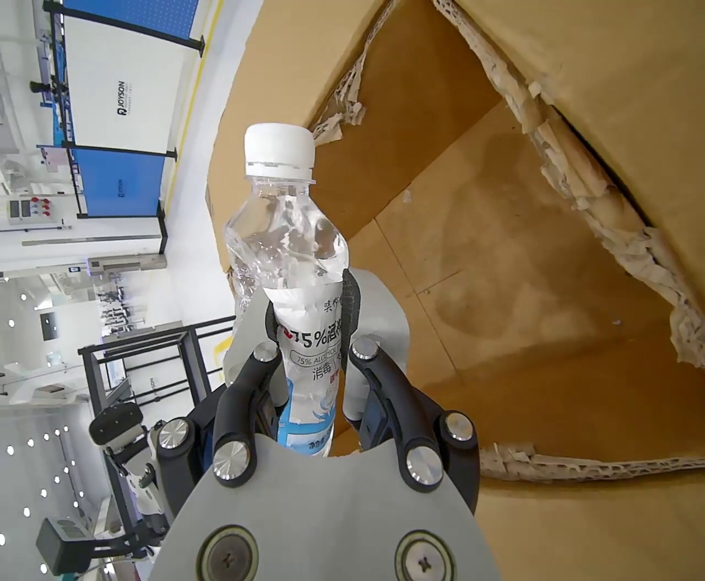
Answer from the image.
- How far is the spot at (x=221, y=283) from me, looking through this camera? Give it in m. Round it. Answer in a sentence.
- The spot at (x=221, y=283) sits about 2.8 metres away.
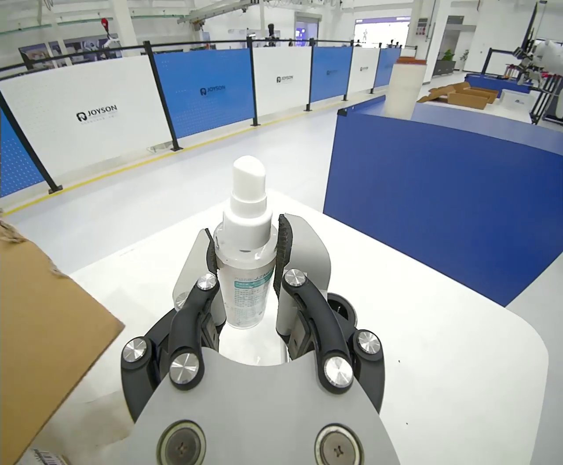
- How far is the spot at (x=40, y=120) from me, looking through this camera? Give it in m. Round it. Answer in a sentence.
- The spot at (x=40, y=120) sits about 1.8 metres away.
